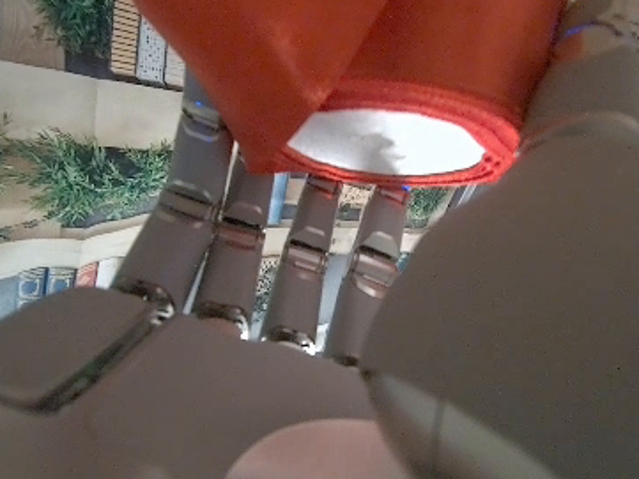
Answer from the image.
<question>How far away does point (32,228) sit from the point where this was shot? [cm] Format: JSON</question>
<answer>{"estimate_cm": 51.5}</answer>
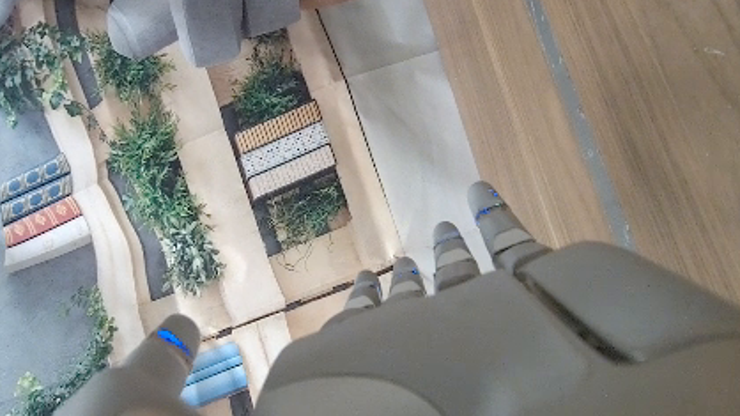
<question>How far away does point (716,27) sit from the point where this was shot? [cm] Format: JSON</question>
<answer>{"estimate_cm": 15.5}</answer>
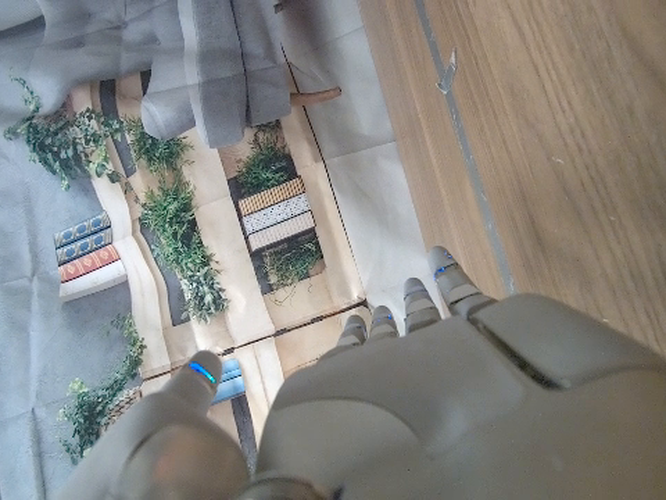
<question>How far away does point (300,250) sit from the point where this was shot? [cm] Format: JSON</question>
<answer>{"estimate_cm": 55.8}</answer>
